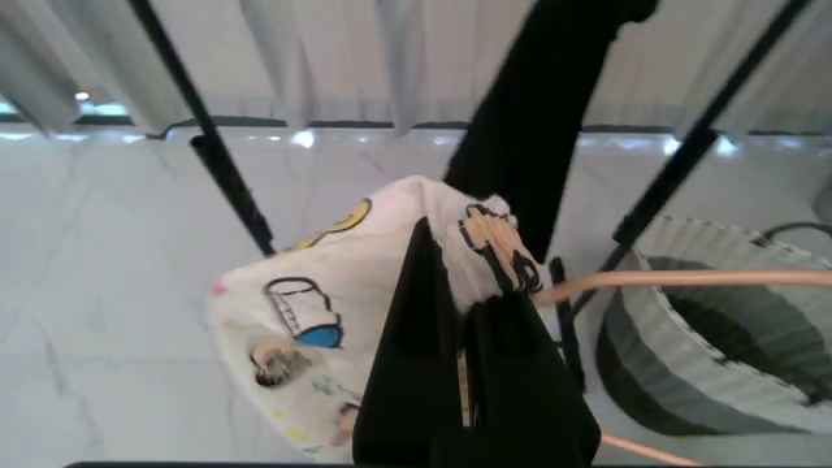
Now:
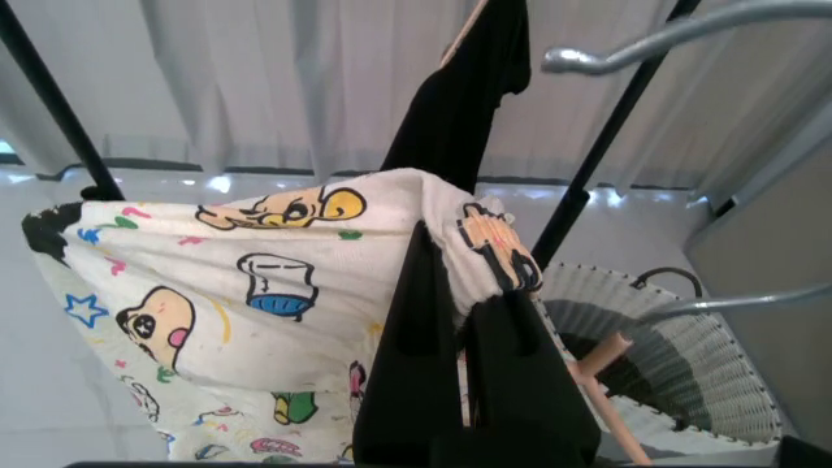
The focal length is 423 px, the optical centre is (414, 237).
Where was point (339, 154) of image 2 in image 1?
[420, 104]
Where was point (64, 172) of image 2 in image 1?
[167, 131]
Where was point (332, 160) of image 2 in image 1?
[412, 111]
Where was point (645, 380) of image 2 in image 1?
[759, 348]
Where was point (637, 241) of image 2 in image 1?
[753, 195]
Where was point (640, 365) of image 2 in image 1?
[753, 332]
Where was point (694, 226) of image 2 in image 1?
[828, 178]
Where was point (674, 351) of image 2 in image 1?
[801, 318]
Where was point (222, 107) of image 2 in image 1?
[305, 60]
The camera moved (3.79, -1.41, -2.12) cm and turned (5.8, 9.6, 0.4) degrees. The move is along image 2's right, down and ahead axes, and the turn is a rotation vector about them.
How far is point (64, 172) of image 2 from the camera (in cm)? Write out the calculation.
Same point in image 1: (167, 131)
Lens distortion: too large to triangulate
Depth ≈ 148.3 cm
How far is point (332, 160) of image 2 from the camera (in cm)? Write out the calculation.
Same point in image 1: (412, 111)
Lens distortion: small
Corrected for the turn = (412, 111) rotated by (-5.8, -9.6, -0.4) degrees = (341, 155)
Disparity in x = 341 - 332 = 9 px, too small to triangulate
Depth ≈ 160.9 cm
